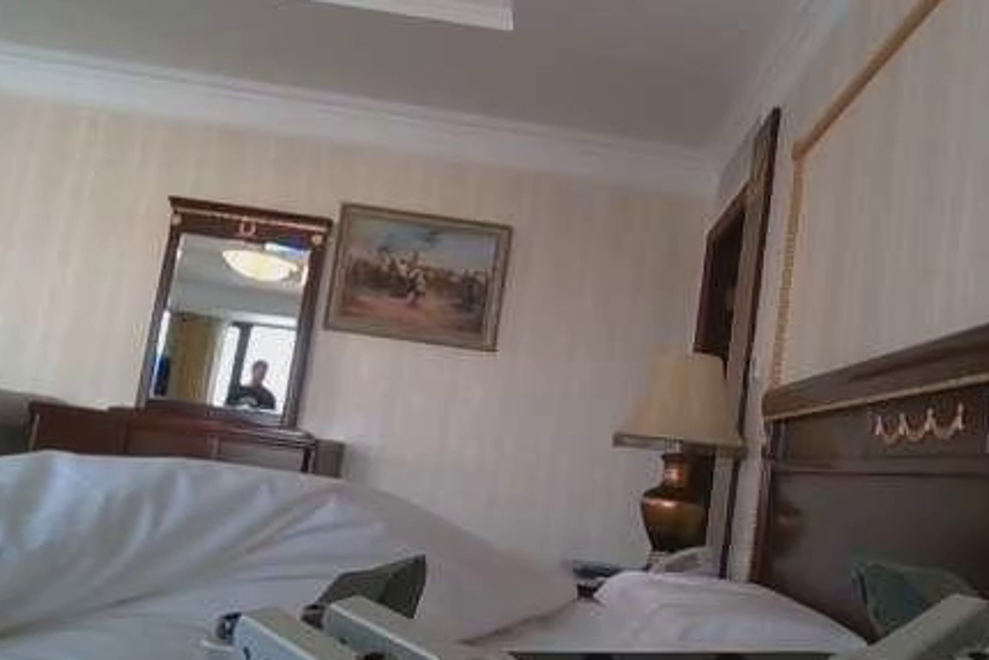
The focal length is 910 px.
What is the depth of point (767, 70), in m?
3.33
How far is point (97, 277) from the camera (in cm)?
408.0
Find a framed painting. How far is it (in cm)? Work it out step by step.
Location: (417, 279)
Edges: (334, 265), (503, 288)
Size in the image = sqrt((503 - 334)^2 + (288 - 265)^2) = 171 px
Actual size ≈ 78.3 cm
Distance = focal length * actual size / size in the image = 910 * 78.3 / 171 = 416.7 cm
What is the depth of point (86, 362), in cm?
403.7
